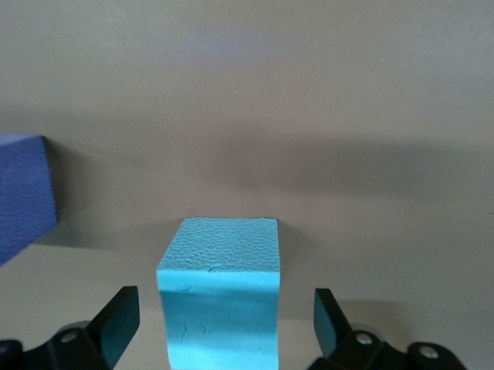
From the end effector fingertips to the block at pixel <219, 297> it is 3 centimetres.
